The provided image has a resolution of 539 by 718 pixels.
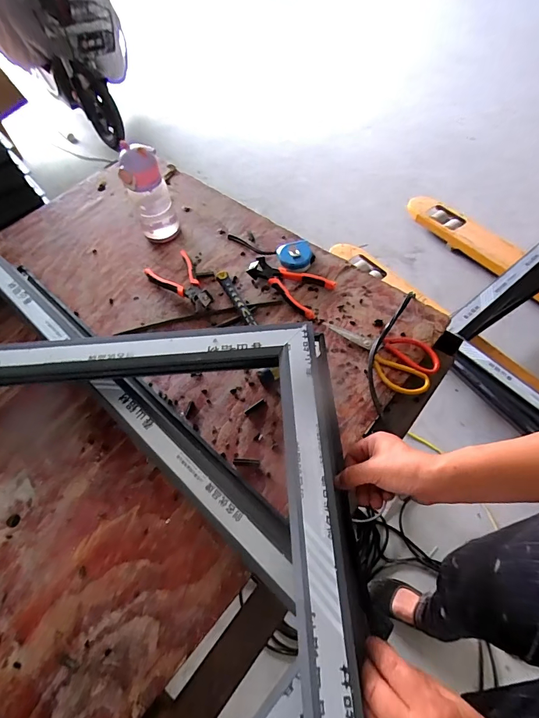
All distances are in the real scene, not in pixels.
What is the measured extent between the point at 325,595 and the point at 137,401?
0.350 meters

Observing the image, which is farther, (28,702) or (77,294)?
(77,294)

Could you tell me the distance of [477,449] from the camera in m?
0.384

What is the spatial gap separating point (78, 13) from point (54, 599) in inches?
97.05

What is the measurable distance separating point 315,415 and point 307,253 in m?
0.422

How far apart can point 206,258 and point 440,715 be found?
2.447 feet

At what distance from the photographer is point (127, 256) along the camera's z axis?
80.2cm

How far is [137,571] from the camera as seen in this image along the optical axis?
503mm

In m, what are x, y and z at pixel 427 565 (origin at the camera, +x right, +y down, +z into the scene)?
(0.470, 0.614, 1.123)

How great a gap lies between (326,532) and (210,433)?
272 millimetres

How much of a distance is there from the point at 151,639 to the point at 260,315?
0.510m

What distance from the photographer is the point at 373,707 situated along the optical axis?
1.021ft

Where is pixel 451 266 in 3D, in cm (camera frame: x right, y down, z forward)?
(86.5, -43.7, 178.7)

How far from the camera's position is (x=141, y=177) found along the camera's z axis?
2.260ft

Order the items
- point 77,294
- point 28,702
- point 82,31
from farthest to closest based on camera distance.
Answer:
point 82,31, point 77,294, point 28,702

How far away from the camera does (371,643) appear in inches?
14.05

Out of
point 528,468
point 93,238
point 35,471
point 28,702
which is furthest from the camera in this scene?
point 93,238

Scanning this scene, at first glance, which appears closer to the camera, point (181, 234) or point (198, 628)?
point (198, 628)

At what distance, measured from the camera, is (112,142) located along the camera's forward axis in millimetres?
2221

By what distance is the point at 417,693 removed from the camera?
30.4 cm

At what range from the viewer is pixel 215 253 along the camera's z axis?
0.797 meters

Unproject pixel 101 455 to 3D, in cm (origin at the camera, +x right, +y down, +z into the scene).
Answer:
(-26.0, 15.0, 58.3)

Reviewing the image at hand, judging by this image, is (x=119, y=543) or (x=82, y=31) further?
(x=82, y=31)
